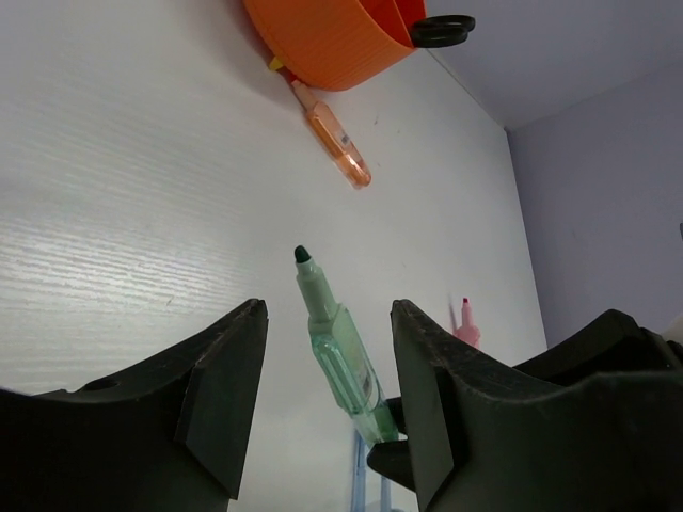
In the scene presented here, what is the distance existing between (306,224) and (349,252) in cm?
5.0

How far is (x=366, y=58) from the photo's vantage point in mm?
311

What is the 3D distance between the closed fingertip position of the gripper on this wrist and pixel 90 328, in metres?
0.121

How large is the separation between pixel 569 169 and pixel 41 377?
863mm

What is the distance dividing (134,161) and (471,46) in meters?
0.589

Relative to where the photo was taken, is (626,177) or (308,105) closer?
(308,105)

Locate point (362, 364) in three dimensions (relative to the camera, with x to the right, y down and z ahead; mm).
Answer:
(7, 43, 174)

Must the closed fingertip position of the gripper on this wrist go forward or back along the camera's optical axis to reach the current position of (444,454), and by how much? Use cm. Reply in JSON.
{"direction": "back", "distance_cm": 7.6}

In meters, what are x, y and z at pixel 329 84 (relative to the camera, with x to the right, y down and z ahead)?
(-0.013, -0.145, 0.340)

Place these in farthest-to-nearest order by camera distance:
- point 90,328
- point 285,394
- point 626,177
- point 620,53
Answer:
point 626,177, point 620,53, point 285,394, point 90,328

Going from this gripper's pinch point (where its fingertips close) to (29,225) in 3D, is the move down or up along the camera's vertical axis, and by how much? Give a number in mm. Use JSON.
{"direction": "up", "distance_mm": 32}

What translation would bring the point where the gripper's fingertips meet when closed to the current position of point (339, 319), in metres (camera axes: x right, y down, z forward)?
(0.004, 0.006, 0.011)

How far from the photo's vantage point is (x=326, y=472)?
0.919 feet

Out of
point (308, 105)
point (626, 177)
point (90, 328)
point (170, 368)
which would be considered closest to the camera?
point (170, 368)

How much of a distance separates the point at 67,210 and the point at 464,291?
0.423m

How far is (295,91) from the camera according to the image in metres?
0.345

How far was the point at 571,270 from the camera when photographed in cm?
75.7

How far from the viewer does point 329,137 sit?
35.5 centimetres

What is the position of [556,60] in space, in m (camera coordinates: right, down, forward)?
(0.350, -0.333, 0.681)

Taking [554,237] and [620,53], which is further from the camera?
[554,237]

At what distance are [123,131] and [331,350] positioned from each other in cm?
17.1

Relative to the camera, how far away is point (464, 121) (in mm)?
654

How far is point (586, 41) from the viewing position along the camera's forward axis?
2.115 feet

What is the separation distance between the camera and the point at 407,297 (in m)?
0.407

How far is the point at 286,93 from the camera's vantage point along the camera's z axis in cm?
34.0

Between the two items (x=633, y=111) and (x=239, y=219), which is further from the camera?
(x=633, y=111)

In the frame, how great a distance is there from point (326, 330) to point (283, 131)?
217 mm
